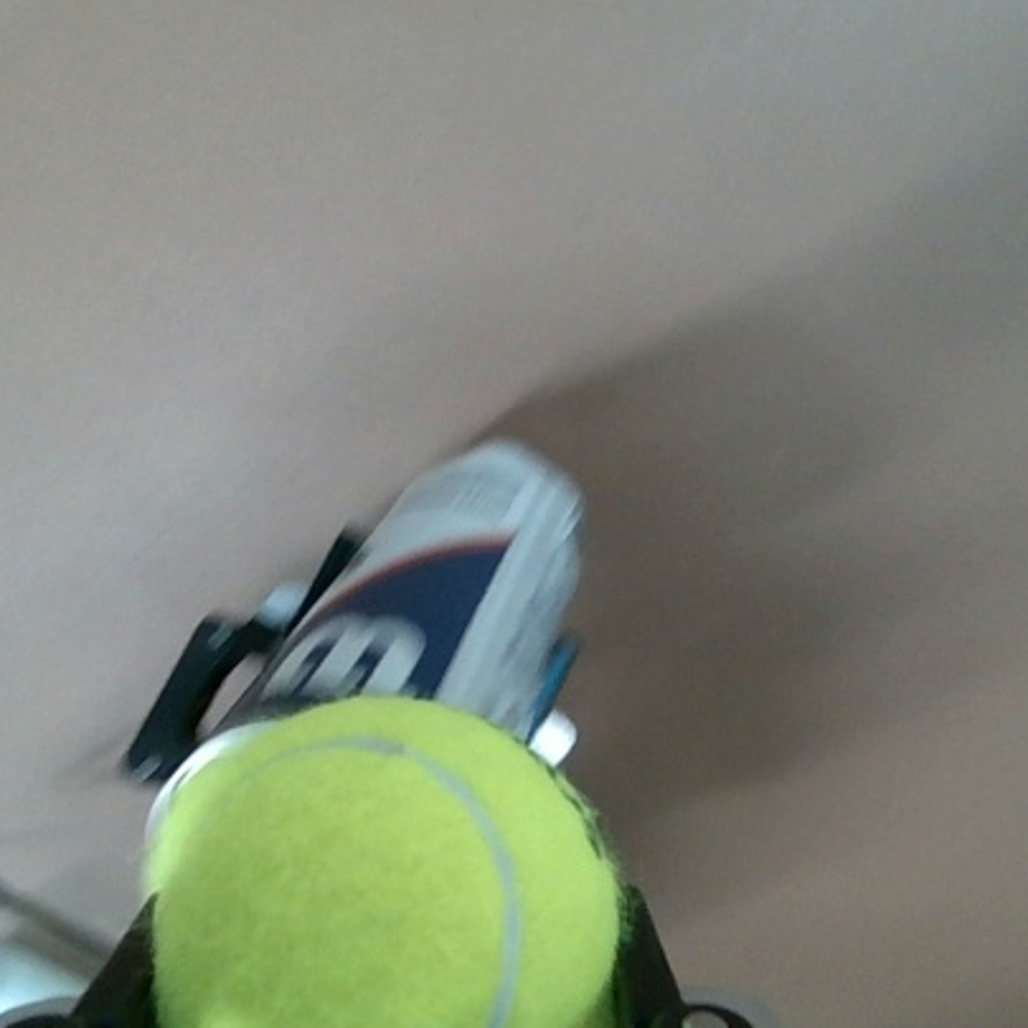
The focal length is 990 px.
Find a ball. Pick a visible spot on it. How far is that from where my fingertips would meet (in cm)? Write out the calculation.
Where the fingertips would meet: at (395, 927), depth ~ 16.4 cm
Ball: at (389, 894), depth ~ 12.0 cm
Forward = object depth - fingertip depth = 12.0 - 16.4 = -4.4 cm
Right of the fingertips ~ 0.2 cm
Down from the fingertips ~ -2.0 cm
Total distance = sqrt(forward**2 + right**2 + down**2) = sqrt((-4.4)**2 + 0.2**2 + (-2.0)**2) = 4.8 cm
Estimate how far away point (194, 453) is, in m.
0.433
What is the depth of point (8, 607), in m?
0.487
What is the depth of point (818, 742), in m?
0.431
